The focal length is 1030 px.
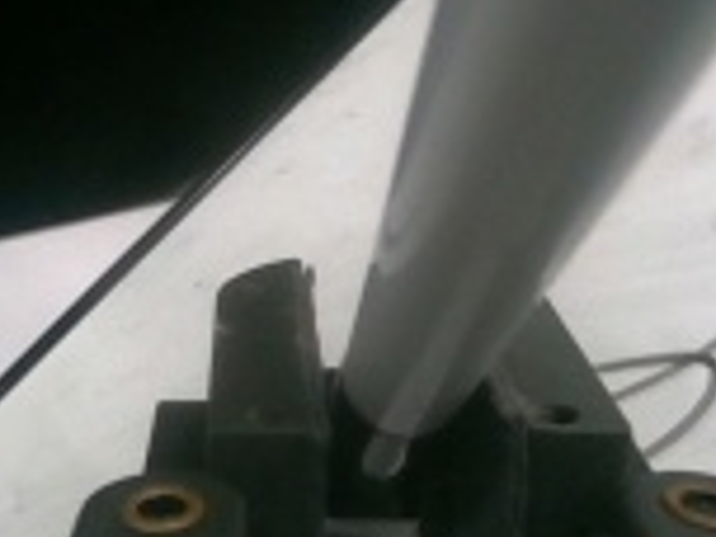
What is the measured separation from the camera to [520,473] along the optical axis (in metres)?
0.079

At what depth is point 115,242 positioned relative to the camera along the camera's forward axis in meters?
0.396

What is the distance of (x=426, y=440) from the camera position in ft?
0.312

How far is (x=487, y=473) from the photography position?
0.276 ft

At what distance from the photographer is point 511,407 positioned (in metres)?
0.081

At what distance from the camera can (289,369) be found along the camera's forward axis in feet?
0.292

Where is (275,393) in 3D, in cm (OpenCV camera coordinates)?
(-0.7, 1.0, 8.5)

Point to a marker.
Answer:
(605,30)

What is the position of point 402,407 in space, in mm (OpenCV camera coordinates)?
(4, 12, 88)

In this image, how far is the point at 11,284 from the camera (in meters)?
0.365

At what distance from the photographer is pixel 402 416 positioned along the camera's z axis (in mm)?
90
